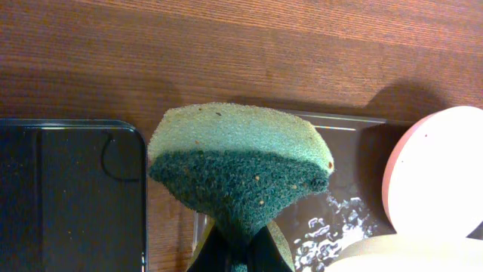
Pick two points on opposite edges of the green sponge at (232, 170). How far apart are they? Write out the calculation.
Actual size ~ 4.1 cm
Opposite edges: (204, 213), (273, 109)
Size in the image = sqrt((273 - 204)**2 + (213 - 109)**2) = 125 px
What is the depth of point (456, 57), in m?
0.337
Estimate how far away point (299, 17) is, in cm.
27.7
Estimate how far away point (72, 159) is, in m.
0.229
